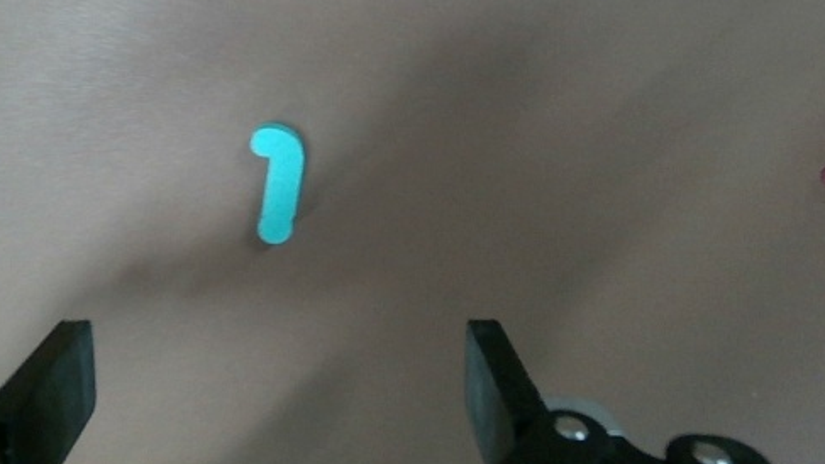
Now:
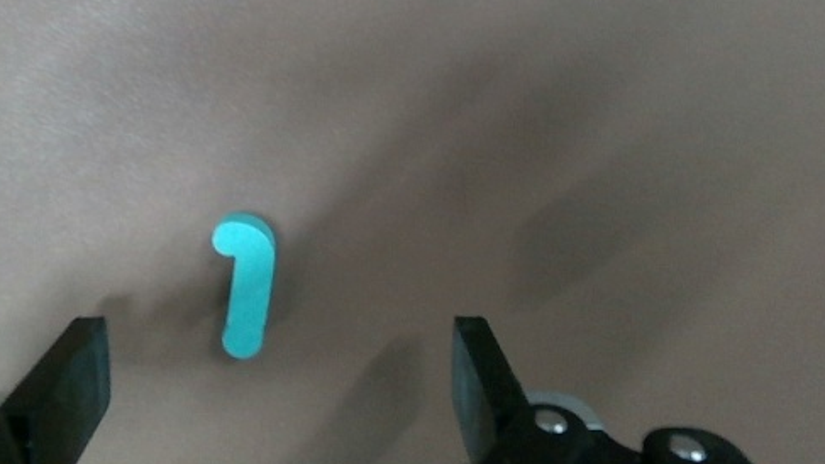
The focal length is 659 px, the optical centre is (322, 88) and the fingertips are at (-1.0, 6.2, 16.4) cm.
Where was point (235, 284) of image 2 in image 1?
[269, 181]
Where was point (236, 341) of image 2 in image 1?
[269, 229]
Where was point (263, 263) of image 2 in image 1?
[294, 163]
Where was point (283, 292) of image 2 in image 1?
[310, 192]
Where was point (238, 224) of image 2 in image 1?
[272, 130]
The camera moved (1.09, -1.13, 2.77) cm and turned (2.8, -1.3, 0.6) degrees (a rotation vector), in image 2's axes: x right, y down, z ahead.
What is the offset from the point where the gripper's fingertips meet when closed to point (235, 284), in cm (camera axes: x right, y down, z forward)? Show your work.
Same point in image 1: (269, 181)
Lens distortion: small
Without the rotation = (269, 181) rotated by (-2.8, 1.3, -0.6) degrees = (285, 214)
Parallax in y = 214 − 284 = -70 px
Pixels from centre = 214 − 88 = 126 px
Depth = (focal length × move down − pixels from centre × move ahead) ÷ parallax = (659 × (-1.13) − 126 × 2.77) ÷ (-70) = (-744.67 − 349.02) ÷ (-70) = -1093.69 ÷ (-70) = 15.6 cm
Right of the camera = (x − centre x) × depth ÷ focal length = (235 − 322) × 15.6 ÷ 659 = -2.1 cm
Down from the camera = (y − centre y) × depth ÷ focal length = (284 − 88) × 15.6 ÷ 659 = 4.6 cm
Offset = (right, down, depth) − fingertips = (-2.1, 4.6, 15.6) − (-1.0, 6.2, 16.4) = (-1.1, -1.6, -0.8) cm
Would the fingertips close on that exact spot? maybe
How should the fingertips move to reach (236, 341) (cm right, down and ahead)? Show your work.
Same point in image 1: (269, 229)
Lens distortion: small
Without the rotation = (269, 229) rotated by (-2.8, 1.3, -0.6) degrees = (285, 263)
Parallax in y = 263 − 341 = -78 px
Pixels from centre = 263 − 88 = 175 px
Depth = (focal length × move down − pixels from centre × move ahead) ÷ parallax = (659 × (-1.13) − 175 × 2.77) ÷ (-78) = (-744.67 − 484.75) ÷ (-78) = -1229.42 ÷ (-78) = 15.8 cm
Right of the camera = (x − centre x) × depth ÷ focal length = (236 − 322) × 15.8 ÷ 659 = -2.1 cm
Down from the camera = (y − centre y) × depth ÷ focal length = (341 − 88) × 15.8 ÷ 659 = 6.1 cm
Offset = (right, down, depth) − fingertips = (-2.1, 6.1, 15.8) − (-1.0, 6.2, 16.4) = (-1.1, -0.1, -0.6) cm
Would the fingertips close on that exact spot? yes
